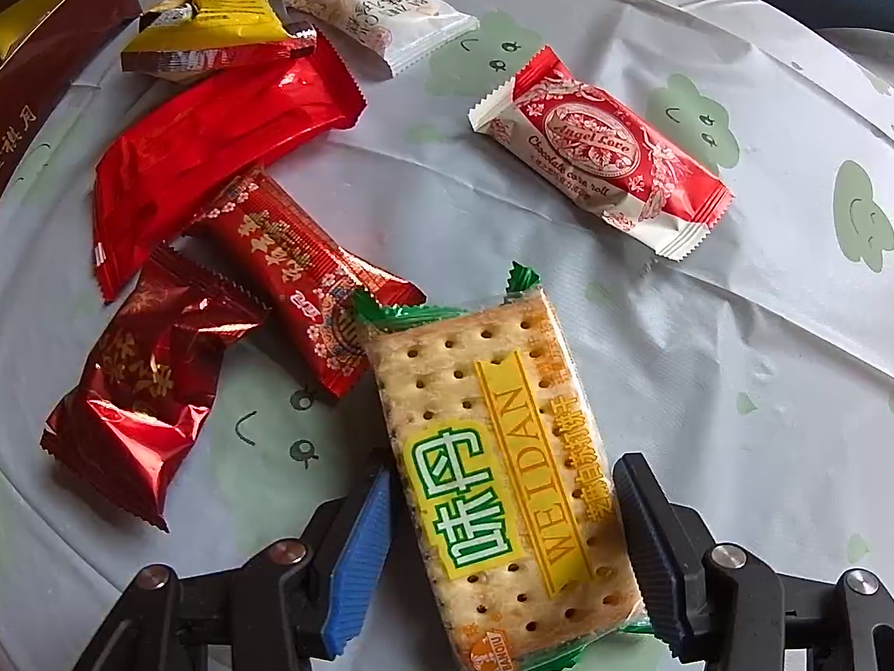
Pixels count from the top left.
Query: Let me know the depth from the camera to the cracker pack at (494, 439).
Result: 0.107 m
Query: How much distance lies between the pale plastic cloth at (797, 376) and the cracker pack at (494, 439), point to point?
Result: 0.112 m
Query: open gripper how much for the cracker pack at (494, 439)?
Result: 0.046 m
